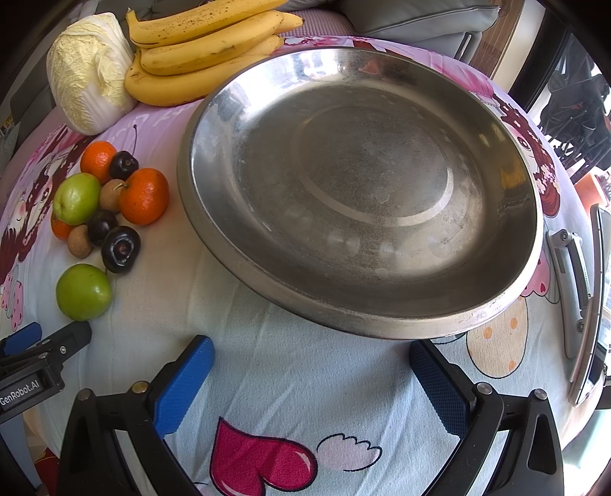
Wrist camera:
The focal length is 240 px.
the surface at 172,153 observed depth: 13.8 centimeters
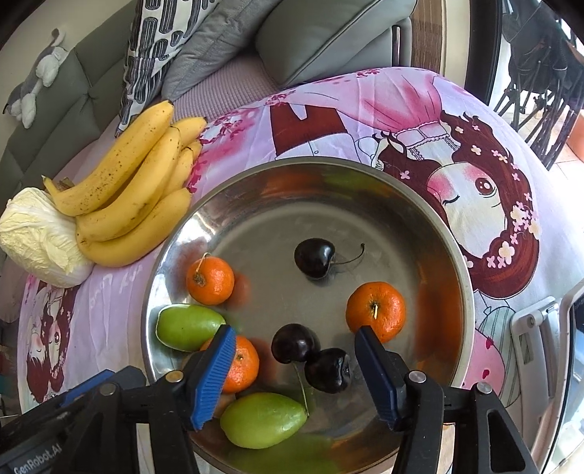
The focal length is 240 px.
the surface at 330,142 observed depth: 23.0 centimeters
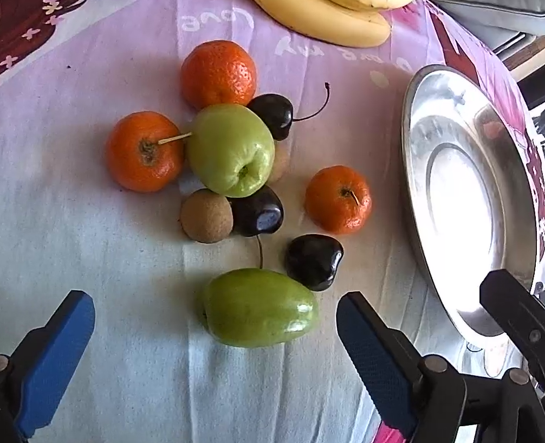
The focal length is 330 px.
the surface at 229,429 observed depth: 13.8 centimeters
